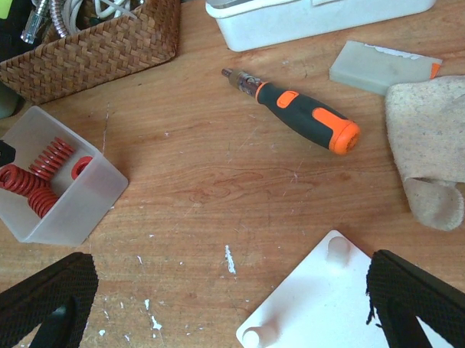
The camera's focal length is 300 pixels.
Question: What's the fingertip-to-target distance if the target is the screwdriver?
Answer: Estimated at 8.6 in.

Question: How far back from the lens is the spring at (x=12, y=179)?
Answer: I'd say 13.1 in.

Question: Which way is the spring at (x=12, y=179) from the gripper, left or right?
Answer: Looks like left.

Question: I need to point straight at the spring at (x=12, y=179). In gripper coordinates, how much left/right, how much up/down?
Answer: It's 9.8 in to the left and 3.7 in down.

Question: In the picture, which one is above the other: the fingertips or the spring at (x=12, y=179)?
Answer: In the picture, the spring at (x=12, y=179) is above the fingertips.

